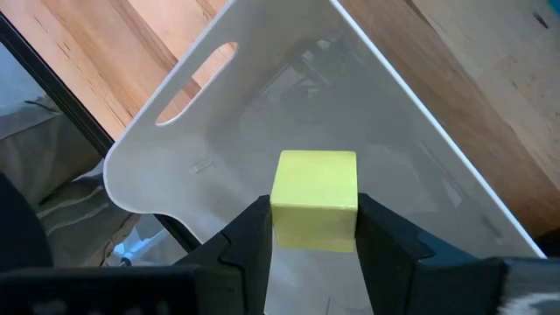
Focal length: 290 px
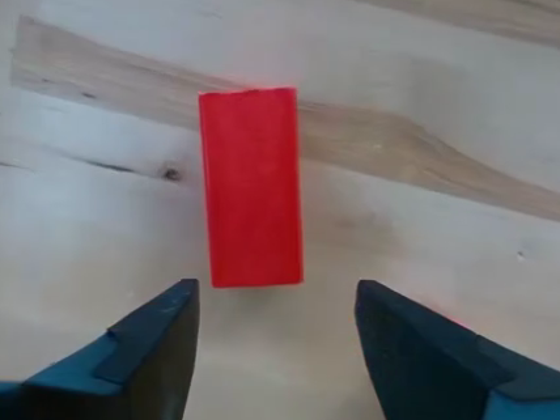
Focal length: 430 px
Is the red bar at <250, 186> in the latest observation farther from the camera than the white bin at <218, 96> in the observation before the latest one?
no
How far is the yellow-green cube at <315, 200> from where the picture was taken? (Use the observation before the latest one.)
97 mm
